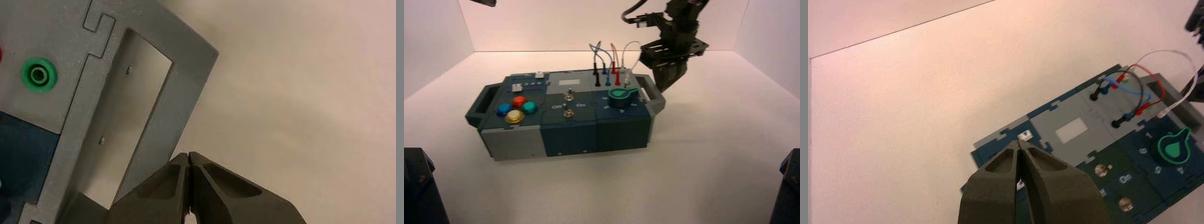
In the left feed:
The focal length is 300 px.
Comparing the spot at (x=16, y=108) with the spot at (x=392, y=74), the nearer to the camera is the spot at (x=16, y=108).
As far as I can tell, the spot at (x=19, y=118) is 12.0 centimeters from the camera.
Measured from the camera, the spot at (x=366, y=29) is 20.9 centimeters away.
Of the spot at (x=58, y=63) and the spot at (x=307, y=29), the camera is farther from the spot at (x=307, y=29).
The estimated depth of the spot at (x=283, y=18) from the camera is 20.3 centimeters.
